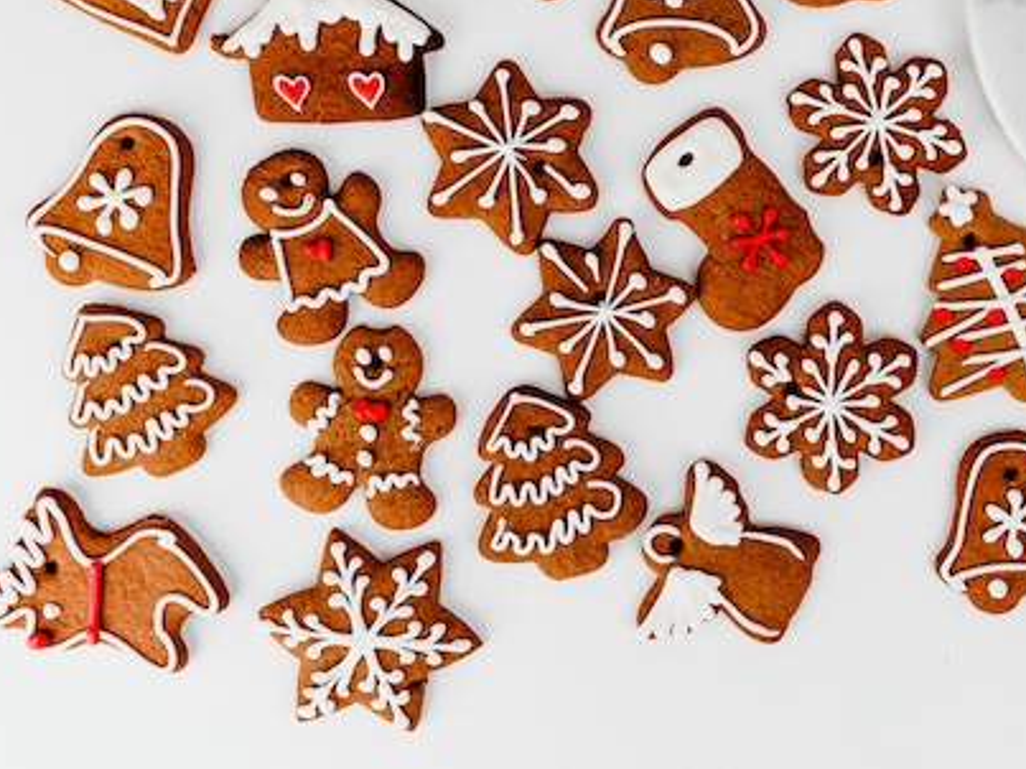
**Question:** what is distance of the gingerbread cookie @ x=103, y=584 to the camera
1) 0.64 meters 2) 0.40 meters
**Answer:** 1

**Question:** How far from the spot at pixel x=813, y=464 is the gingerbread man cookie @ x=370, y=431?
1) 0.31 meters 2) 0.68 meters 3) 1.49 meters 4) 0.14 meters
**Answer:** 4

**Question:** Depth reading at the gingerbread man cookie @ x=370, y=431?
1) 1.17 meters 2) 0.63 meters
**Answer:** 2

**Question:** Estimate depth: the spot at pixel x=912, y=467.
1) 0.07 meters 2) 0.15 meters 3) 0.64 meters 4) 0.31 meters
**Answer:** 3

